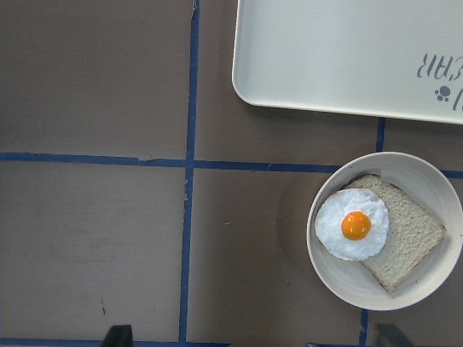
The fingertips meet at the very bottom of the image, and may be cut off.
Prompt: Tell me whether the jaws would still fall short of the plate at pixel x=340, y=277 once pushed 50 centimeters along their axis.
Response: no

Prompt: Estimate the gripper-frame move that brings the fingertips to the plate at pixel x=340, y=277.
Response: right 14.4 centimeters, down 8.8 centimeters, forward 34.0 centimeters

